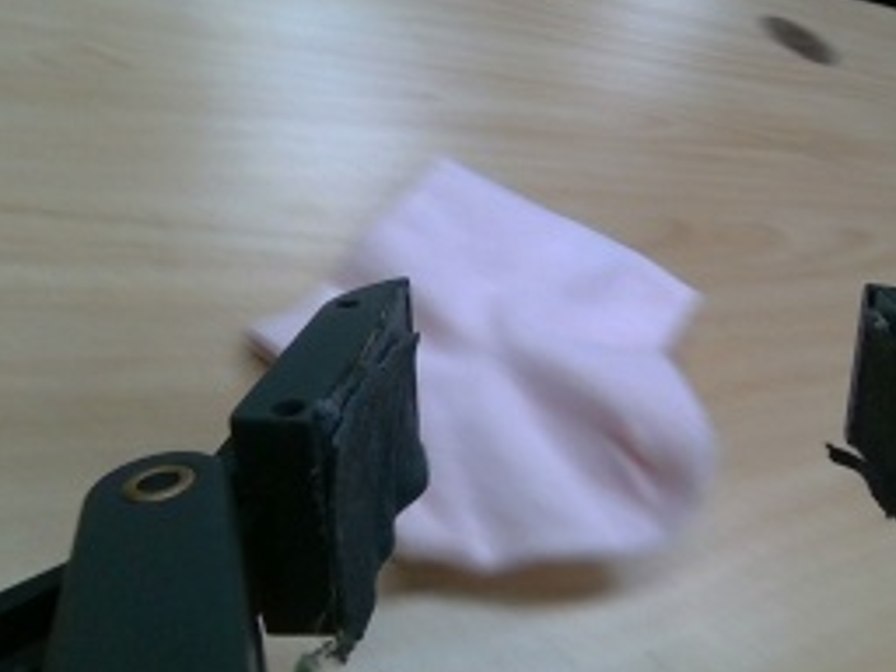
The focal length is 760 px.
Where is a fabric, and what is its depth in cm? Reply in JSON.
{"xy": [568, 435], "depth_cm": 15.5}
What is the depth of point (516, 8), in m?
0.324
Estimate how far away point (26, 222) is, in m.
0.161
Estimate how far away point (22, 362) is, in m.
0.141
